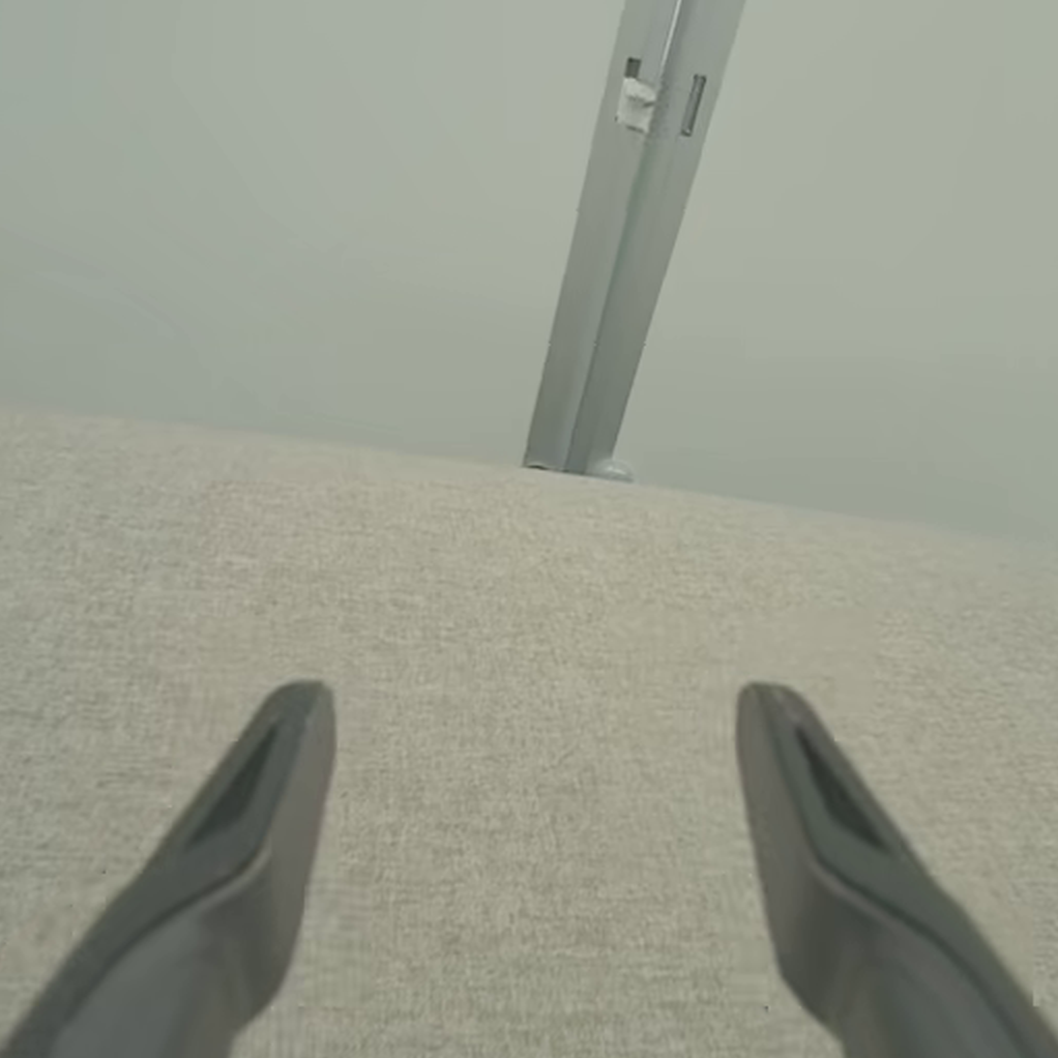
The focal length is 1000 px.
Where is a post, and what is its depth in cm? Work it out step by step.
Position in the image: (630, 218)
Edges: (583, 191), (683, 217)
Apparent size = sqrt((683 - 583)**2 + (217 - 191)**2) = 103 px
Real size ~ 6.9 cm
Depth = focal length * real size / apparent size = 1000 * 6.9 / 103 = 67.0 cm
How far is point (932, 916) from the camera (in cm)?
7.5
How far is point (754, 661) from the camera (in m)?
0.305
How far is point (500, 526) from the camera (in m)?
0.357
